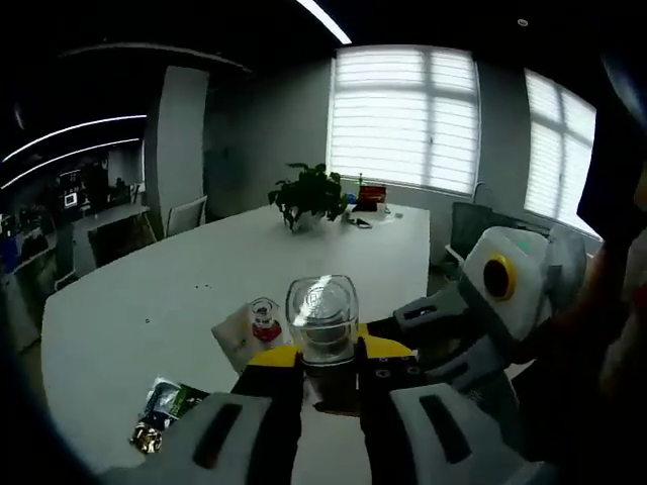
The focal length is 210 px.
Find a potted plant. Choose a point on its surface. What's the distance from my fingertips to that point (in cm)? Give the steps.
Where the fingertips would meet: pixel (324, 323), depth ≈ 12.4 cm
Potted plant: pixel (310, 197), depth ≈ 95.5 cm
Forward = object depth − fingertip depth = 95.5 − 12.4 = 83.1 cm
Right of the fingertips ≈ -7.6 cm
Down from the fingertips ≈ -25.1 cm
Total distance = √(forward² + right² + down²) = √(83.1² + (-7.6)² + (-25.1)²) = 87.1 cm
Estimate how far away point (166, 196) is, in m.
2.106
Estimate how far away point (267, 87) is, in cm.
241.4
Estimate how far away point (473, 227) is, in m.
1.428
